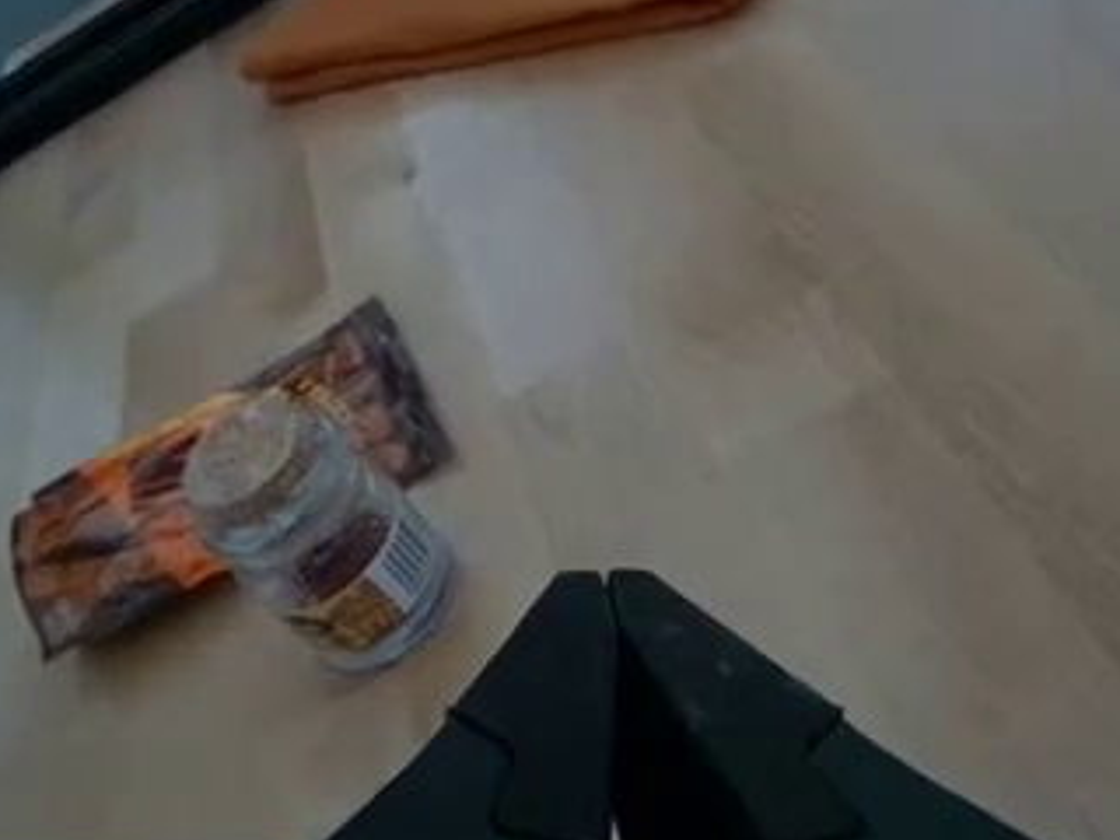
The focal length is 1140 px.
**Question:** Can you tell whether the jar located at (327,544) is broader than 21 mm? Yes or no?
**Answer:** Yes.

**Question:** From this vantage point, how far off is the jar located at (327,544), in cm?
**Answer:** 24.1 cm.

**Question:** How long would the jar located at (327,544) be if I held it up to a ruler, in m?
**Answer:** 0.067 m.

